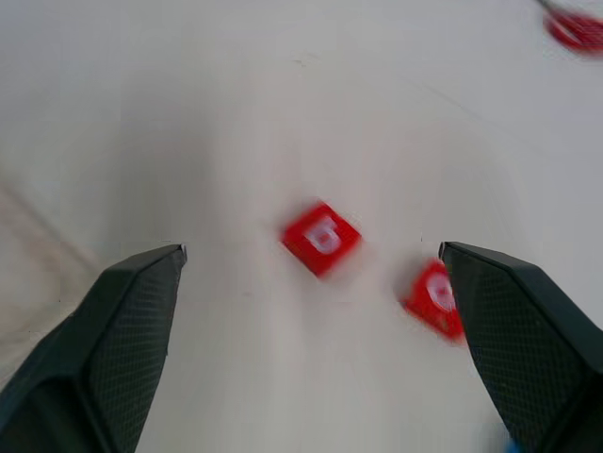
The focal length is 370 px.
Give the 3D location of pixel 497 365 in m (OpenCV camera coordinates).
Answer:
(0.042, 0.029, 0.076)

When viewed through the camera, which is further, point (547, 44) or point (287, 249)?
point (547, 44)

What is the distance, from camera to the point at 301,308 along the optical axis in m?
0.187

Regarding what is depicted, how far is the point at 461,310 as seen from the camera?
0.308ft

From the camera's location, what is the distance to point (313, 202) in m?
0.208

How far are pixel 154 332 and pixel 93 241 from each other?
0.410 ft

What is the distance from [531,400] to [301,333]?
0.123 meters

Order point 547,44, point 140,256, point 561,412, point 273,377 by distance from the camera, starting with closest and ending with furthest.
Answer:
point 561,412 → point 140,256 → point 273,377 → point 547,44

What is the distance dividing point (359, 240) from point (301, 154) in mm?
70

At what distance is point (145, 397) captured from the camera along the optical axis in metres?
0.075

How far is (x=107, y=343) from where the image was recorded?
0.060 meters

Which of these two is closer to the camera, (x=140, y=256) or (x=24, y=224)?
(x=140, y=256)

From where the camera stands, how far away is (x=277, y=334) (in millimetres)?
175

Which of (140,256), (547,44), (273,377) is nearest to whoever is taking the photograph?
(140,256)

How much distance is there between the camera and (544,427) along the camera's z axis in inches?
2.48

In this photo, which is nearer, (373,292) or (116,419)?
(116,419)

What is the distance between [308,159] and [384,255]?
0.243 ft

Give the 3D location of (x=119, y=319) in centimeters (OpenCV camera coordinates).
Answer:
(-3.1, 1.6, 6.4)

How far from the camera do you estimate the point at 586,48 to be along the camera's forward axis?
1.077 feet

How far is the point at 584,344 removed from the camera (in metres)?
0.058

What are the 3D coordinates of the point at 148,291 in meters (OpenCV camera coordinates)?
(-0.031, 0.013, 0.076)

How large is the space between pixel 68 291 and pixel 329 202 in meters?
0.136

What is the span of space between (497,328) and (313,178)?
154 millimetres
